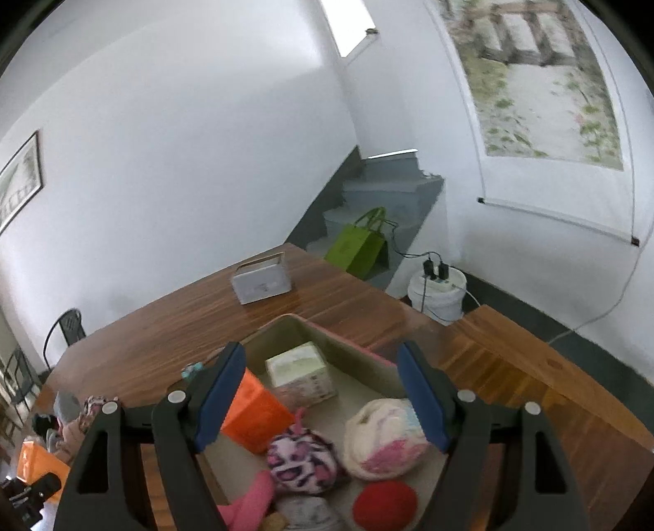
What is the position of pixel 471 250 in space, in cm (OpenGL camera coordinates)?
(77.0, 8.6, -120.0)

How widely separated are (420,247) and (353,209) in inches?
28.08

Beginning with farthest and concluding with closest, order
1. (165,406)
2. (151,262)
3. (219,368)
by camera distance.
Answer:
(151,262) → (219,368) → (165,406)

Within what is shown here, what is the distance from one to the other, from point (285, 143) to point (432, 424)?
198.2 centimetres

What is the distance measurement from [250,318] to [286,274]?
109mm

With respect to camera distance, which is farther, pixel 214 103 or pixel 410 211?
pixel 214 103

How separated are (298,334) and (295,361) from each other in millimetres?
70

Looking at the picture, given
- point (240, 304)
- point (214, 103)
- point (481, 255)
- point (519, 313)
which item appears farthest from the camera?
point (214, 103)

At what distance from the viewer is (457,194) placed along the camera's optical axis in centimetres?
115.3

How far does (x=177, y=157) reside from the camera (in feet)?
4.885

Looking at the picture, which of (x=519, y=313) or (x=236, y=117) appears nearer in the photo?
(x=519, y=313)

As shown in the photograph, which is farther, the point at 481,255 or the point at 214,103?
the point at 214,103

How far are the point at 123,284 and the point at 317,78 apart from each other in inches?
90.06

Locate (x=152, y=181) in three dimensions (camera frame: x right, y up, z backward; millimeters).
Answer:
(-1271, 634, -1465)

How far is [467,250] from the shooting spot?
1227mm

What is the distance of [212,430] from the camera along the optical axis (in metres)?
0.065

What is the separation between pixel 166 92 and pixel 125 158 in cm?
58.2

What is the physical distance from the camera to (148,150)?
1.378m

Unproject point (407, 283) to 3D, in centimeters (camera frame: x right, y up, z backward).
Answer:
(43.9, -9.3, -133.4)

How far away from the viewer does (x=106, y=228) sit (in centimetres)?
139.9

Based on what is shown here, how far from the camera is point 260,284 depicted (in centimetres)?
47.3

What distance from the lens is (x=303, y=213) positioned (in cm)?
196.8

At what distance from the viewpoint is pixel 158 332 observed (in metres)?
0.463
